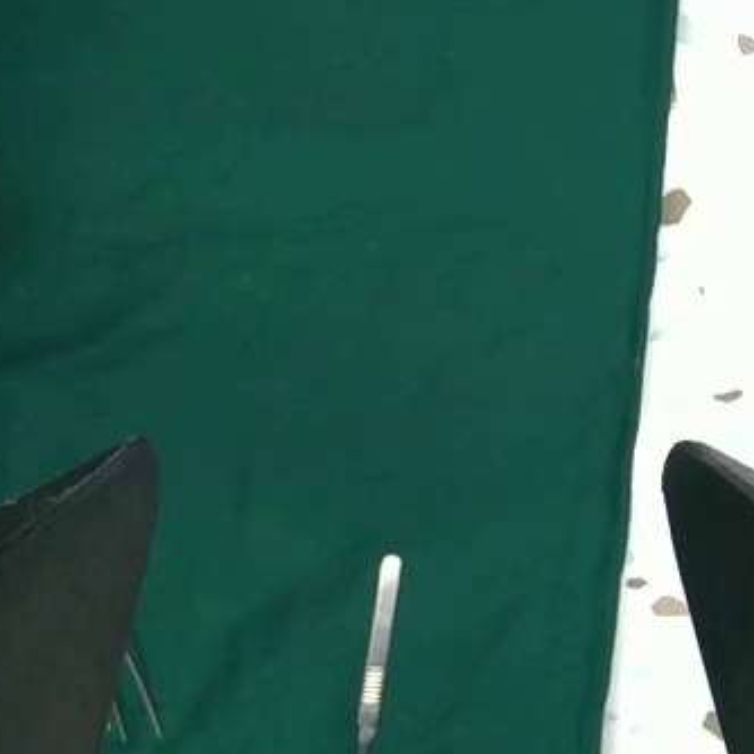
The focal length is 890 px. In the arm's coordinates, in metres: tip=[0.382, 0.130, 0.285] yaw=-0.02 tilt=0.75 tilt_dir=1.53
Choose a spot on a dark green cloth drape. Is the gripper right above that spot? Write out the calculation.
Dark green cloth drape: pixel (296, 80)
Going straight down, the gripper lands at: (407, 317)
Offset right in the image ≈ -0.048 m
Offset up in the image ≈ 0.108 m
Image right, in the arm's axes = (cos(yaw), sin(yaw)) = (cos(-0.02), sin(-0.02)) = (1.000, -0.020)
Image up, in the arm's axes = (-sin(yaw), cos(yaw)) = (0.020, 1.000)
Move = offset right · image right + offset up · image up = -0.048 · (1.000, -0.020) + 0.108 · (0.020, 1.000) = (-0.046, 0.109) m
Target = tip + move = (0.382, 0.130) + (-0.046, 0.109) = (0.336, 0.239) m
Distance to move = √((-0.046)² + 0.109²) = 0.118 m
Lined up (within 0.02 m)? 0.118 ≥ 0.02, so no
